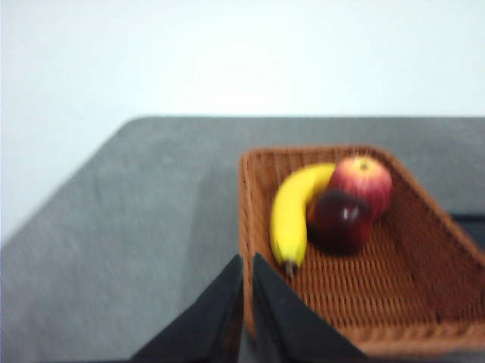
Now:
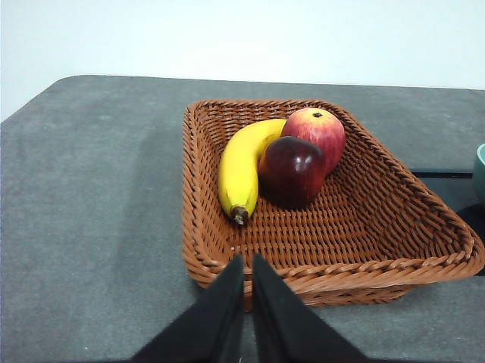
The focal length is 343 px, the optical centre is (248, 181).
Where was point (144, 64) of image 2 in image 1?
[200, 105]
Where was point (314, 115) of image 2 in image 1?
[360, 167]
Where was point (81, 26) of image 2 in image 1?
[146, 74]
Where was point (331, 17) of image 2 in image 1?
[379, 55]
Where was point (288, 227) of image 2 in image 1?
[336, 276]
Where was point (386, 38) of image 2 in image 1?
[436, 72]
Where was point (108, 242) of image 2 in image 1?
[173, 285]
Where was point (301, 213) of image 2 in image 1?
[349, 262]
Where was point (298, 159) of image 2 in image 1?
[345, 214]
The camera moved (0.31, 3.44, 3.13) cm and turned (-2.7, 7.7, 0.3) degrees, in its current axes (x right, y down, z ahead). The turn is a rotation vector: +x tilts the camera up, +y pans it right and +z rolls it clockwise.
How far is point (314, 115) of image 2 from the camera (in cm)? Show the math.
In image 1: (360, 167)
Lens distortion: small
With the camera's turn undone = (360, 167) rotated by (2.7, -7.7, -0.3) degrees = (311, 151)
Shift in y = 151 - 115 = 36 px
Pixels from centre = 151 - 181 = -30 px
Depth = (focal length × move down - pixels from centre × move ahead) / shift = (343 × 3.44 - (-30) × 3.13) / 36 = (1179.92 - (-93.9)) / 36 = 1273.82 / 36 = 35.4 cm
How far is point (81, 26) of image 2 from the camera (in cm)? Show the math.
In image 1: (146, 74)
Lens distortion: small
With the camera's turn undone = (146, 74) rotated by (2.7, -7.7, -0.3) degrees = (91, 51)
Shift in y = 51 - 26 = 25 px
Pixels from centre = 51 - 181 = -130 px
Depth = (focal length × move down - pixels from centre × move ahead) / shift = (343 × 3.44 - (-130) × 3.13) / 25 = (1179.92 - (-406.9)) / 25 = 1586.82 / 25 = 63.5 cm
